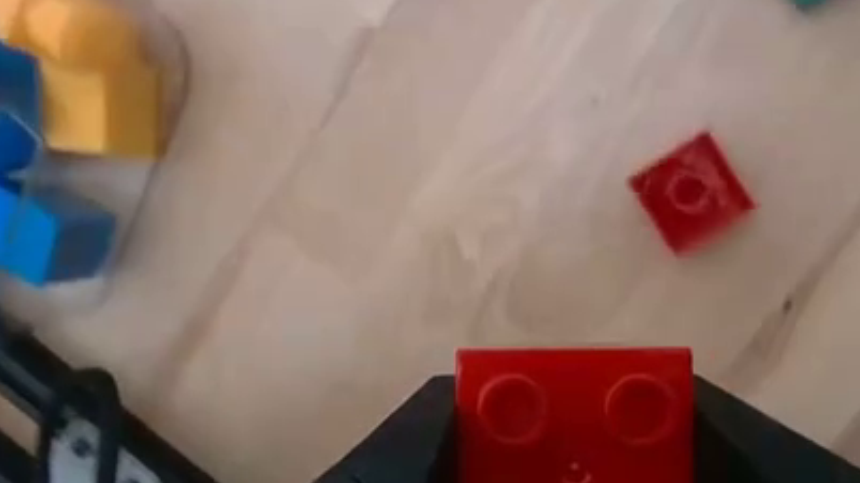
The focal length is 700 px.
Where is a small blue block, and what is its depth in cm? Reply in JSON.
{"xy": [43, 231], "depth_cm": 27.6}
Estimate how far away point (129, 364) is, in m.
0.32
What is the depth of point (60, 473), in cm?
30.1
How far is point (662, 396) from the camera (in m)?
0.09
